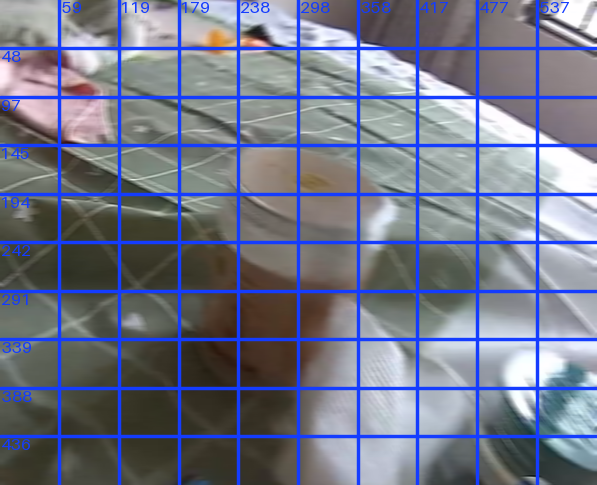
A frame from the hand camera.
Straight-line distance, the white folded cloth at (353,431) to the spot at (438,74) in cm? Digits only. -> 201
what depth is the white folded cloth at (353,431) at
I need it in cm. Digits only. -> 22
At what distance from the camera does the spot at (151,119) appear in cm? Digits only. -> 50
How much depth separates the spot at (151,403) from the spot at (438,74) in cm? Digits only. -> 178
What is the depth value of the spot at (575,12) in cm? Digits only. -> 179
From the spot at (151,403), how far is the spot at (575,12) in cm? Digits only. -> 215
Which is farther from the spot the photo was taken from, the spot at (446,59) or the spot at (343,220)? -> spot at (446,59)
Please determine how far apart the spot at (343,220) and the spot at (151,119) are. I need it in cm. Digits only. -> 34
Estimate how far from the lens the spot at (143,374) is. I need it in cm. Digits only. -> 24
